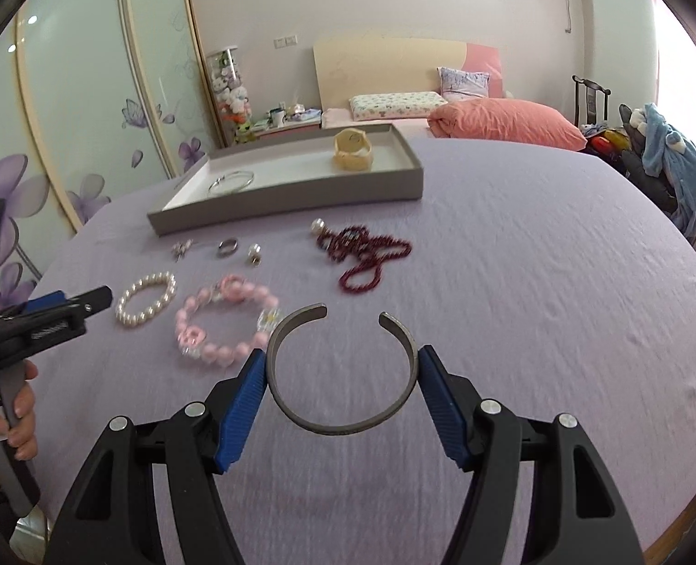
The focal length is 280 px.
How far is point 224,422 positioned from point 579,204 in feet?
1.326

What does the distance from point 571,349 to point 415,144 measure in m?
0.381

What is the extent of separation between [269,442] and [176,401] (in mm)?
73

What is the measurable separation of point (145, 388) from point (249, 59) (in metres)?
2.385

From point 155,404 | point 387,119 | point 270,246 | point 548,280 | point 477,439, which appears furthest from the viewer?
point 387,119

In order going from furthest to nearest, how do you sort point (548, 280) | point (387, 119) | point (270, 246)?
point (387, 119)
point (270, 246)
point (548, 280)

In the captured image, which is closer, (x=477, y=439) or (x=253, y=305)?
(x=477, y=439)

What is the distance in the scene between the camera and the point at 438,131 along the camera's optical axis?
1.277 metres

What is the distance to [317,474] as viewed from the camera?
0.118m

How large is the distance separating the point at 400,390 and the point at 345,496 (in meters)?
0.066

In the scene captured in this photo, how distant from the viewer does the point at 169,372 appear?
16.6cm

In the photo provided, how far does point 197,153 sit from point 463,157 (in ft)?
6.336

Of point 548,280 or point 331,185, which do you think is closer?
point 548,280

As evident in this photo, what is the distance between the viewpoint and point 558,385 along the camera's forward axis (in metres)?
0.129

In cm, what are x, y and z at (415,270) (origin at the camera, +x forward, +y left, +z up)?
(21.0, -5.1, 0.9)

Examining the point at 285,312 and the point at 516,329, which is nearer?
the point at 516,329

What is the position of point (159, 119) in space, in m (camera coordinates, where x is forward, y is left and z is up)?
(1.179, 1.097, 0.954)

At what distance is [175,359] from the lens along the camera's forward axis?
0.174 m

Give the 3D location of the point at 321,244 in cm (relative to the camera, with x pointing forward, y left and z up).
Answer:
(24.2, 2.3, 3.3)

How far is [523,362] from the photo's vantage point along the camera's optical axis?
14.5 centimetres

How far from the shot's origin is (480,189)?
0.291 m

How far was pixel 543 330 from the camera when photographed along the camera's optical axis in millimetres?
157

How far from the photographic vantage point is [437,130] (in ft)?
4.240
